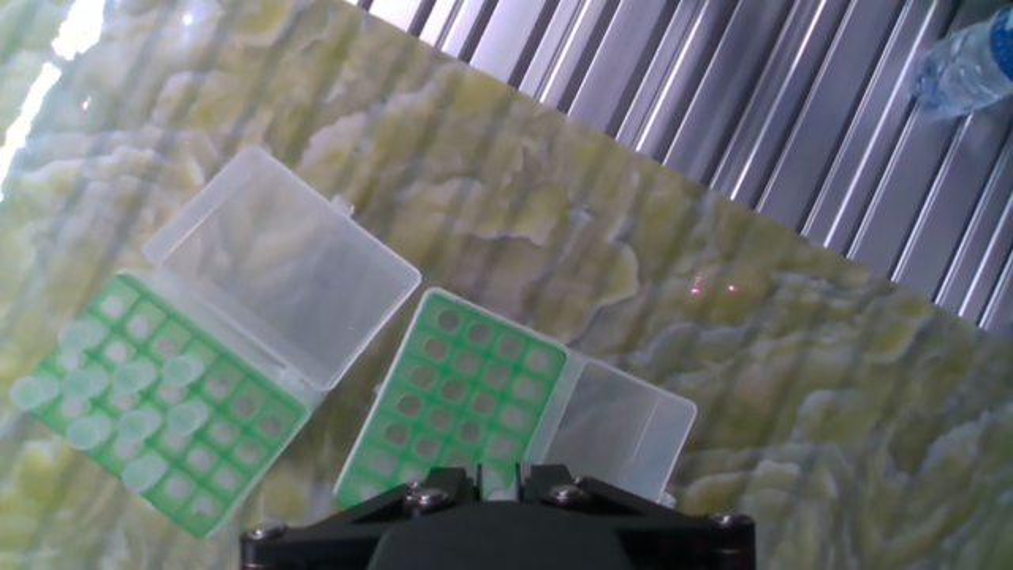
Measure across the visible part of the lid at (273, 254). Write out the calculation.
Physical span ≈ 15.5 cm
Edges: (197, 195), (375, 333)
Span in pixels = sqrt((375 - 197)^2 + (333 - 195)^2) = 225 px
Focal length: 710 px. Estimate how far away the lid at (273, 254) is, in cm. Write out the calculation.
Depth = focal length * physical span / span in pixels = 710 * 15.5 / 225 = 48.9 cm
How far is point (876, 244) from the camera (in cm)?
54.3
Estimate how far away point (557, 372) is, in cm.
38.5
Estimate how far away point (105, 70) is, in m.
0.496
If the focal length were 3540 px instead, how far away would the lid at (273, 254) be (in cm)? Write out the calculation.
Depth = focal length * physical span / span in pixels = 3540 * 15.5 / 225 = 243.9 cm
